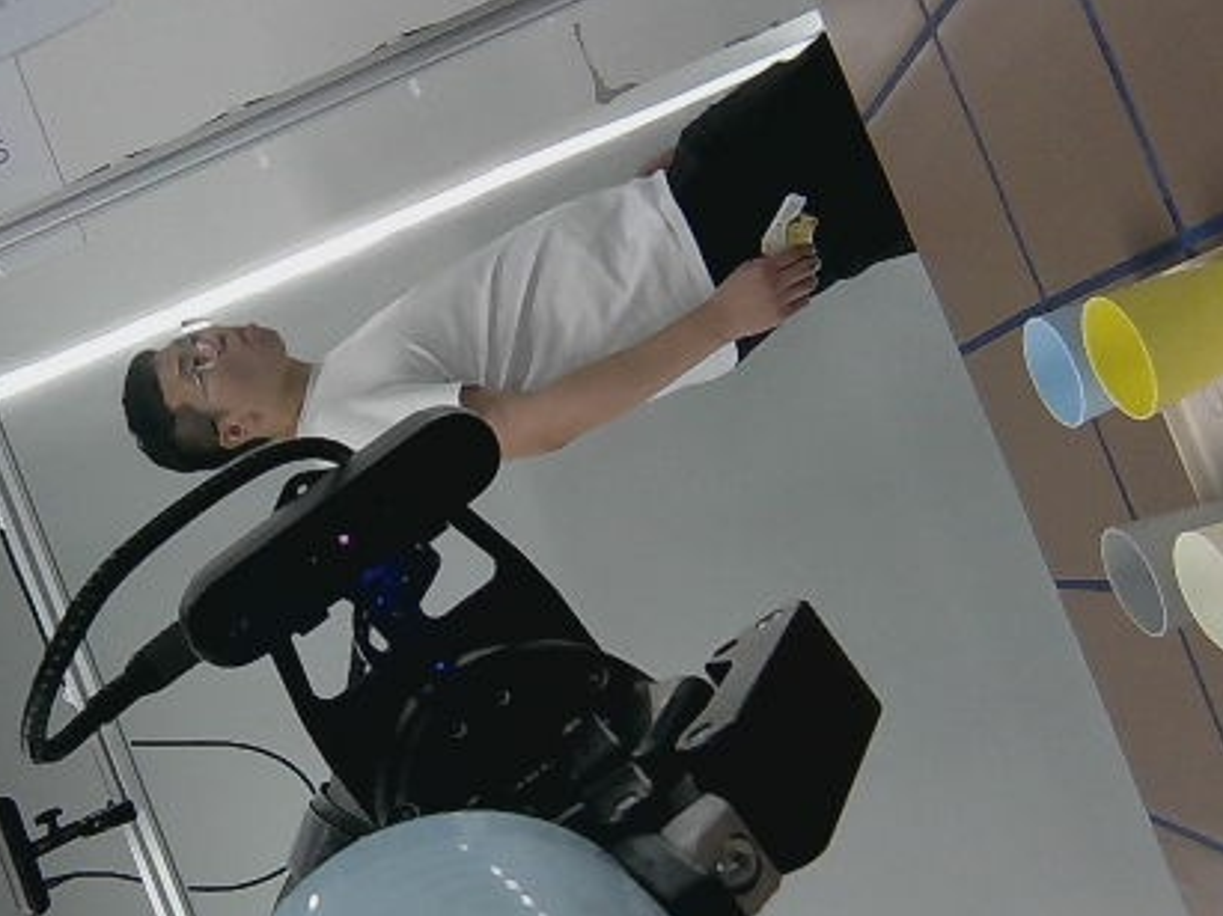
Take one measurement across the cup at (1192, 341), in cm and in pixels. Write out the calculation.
Physical span ≈ 6.3 cm
Edge pixels: (1160, 277), (1210, 378)
Span in pixels = √((1210 - 1160)² + (378 - 277)²) = 113 px
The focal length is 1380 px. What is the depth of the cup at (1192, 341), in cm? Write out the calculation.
Depth = focal length · physical span / span in pixels = 1380 · 6.3 / 113 = 76.9 cm
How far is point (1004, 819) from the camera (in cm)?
238.7
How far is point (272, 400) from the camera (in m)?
1.900
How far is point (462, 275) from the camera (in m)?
1.863
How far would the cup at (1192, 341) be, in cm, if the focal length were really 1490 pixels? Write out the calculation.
Depth = focal length · physical span / span in pixels = 1490 · 6.3 / 113 = 83.1 cm
